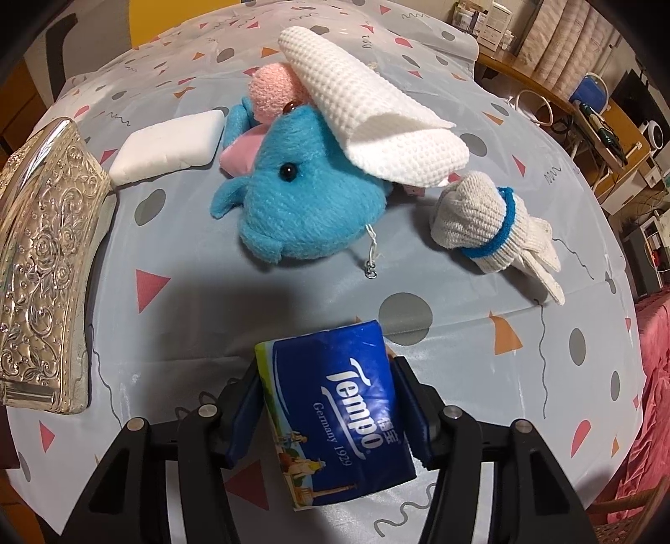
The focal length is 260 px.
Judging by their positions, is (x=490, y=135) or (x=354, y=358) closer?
(x=354, y=358)

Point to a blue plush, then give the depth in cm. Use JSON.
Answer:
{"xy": [302, 209], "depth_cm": 10.0}

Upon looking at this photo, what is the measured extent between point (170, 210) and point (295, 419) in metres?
0.153

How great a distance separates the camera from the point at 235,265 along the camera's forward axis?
136 mm

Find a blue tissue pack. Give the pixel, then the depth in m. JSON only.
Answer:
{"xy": [335, 414], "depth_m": 0.088}

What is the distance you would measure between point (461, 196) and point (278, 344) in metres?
0.111

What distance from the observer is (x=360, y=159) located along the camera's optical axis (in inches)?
3.52

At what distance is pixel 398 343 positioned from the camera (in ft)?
0.417

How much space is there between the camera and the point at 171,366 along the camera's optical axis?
114mm

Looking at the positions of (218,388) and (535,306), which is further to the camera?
(535,306)

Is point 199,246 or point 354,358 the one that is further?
point 199,246

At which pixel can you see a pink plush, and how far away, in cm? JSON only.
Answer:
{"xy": [272, 94], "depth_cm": 10.1}

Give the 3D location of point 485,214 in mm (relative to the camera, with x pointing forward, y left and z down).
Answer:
(108, -79, -40)

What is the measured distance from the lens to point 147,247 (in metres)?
0.136

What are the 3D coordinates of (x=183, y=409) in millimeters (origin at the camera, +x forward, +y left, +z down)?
(107, 75, 61)

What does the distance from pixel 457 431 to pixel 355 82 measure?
131 millimetres

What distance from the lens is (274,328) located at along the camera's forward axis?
0.413ft

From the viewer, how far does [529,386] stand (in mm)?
121

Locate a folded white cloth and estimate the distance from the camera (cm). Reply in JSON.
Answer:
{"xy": [364, 113], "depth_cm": 7.5}

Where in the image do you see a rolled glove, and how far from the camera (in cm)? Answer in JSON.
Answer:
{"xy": [490, 230], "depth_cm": 11.2}

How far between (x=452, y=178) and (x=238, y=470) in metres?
0.236

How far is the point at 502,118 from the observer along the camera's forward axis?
0.745ft
